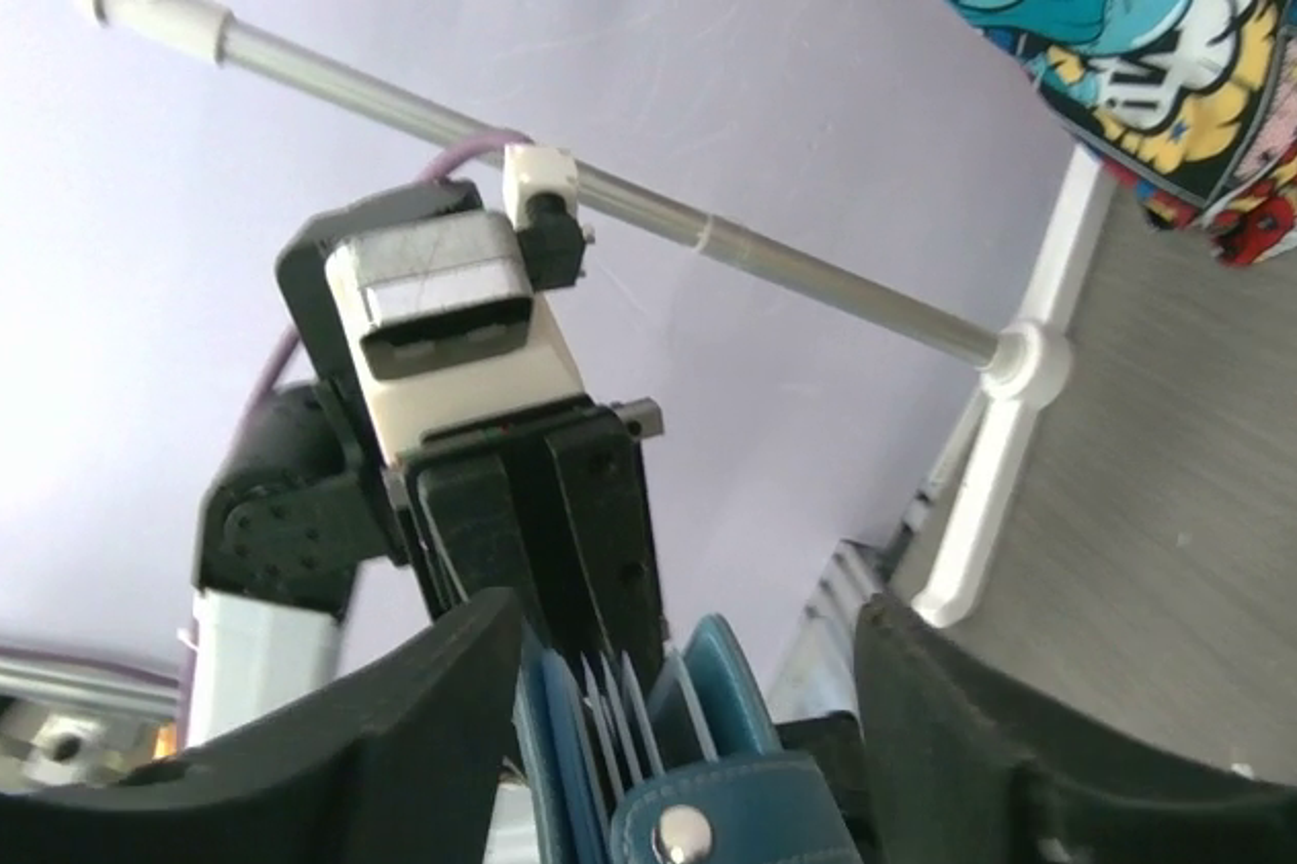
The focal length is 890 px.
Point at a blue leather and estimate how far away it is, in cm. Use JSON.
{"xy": [762, 795], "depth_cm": 15.4}
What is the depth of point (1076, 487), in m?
0.539
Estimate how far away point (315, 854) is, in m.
0.068
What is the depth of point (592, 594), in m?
0.237
